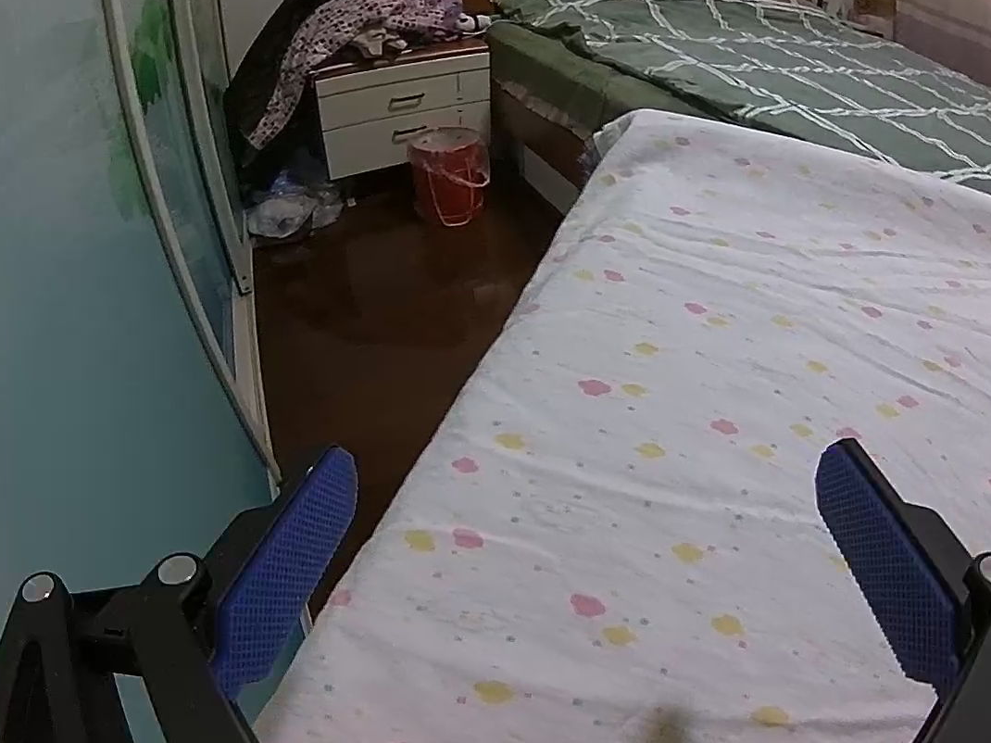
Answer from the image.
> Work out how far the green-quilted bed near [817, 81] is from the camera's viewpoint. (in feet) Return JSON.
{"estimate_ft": 4.5}
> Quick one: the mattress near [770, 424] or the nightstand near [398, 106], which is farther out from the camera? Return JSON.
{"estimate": "nightstand"}
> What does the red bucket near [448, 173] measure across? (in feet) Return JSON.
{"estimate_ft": 0.8}
